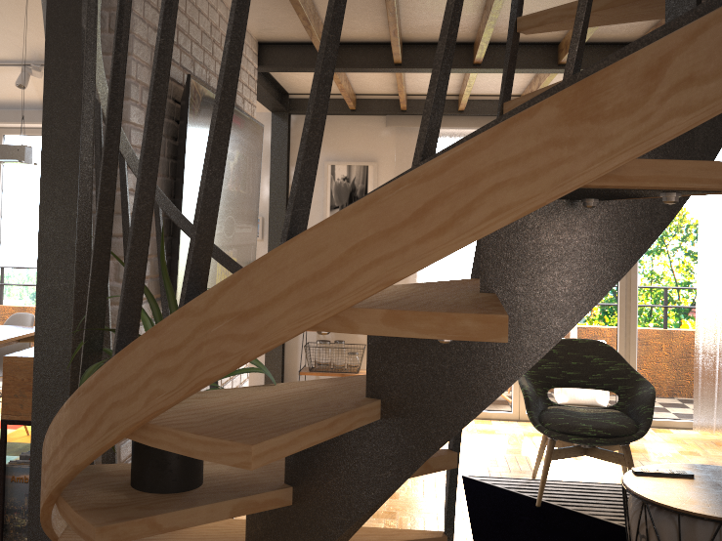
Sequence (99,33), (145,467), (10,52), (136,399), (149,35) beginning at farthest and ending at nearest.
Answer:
(10,52) → (149,35) → (99,33) → (145,467) → (136,399)

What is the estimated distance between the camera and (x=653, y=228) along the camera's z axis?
176 centimetres

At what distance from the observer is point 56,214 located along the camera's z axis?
2.57 metres

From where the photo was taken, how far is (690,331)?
6823 mm

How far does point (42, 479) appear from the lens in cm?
192

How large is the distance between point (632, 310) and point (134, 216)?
580cm

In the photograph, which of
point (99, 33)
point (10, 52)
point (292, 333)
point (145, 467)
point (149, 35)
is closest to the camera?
point (292, 333)

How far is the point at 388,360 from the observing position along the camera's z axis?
1.79 m

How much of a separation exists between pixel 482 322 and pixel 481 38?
10.0 ft

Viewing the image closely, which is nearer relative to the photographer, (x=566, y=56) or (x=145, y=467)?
(x=145, y=467)

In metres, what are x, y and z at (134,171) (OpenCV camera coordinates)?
(-0.68, -0.30, 2.54)

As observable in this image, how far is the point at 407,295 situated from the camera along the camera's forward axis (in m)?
1.60

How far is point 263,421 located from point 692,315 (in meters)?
5.92

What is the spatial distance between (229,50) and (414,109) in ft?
17.1

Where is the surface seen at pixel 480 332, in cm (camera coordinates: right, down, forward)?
(17, 9, 127)

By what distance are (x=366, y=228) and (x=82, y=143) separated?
0.94m

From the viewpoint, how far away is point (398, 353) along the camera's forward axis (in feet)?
5.84

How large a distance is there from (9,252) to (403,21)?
4471 mm

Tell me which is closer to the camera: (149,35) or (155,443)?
(155,443)

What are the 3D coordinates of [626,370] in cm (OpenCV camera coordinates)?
(157, 58, 525)

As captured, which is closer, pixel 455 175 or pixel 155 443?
pixel 455 175

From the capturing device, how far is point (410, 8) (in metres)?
3.97

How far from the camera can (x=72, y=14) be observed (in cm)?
254
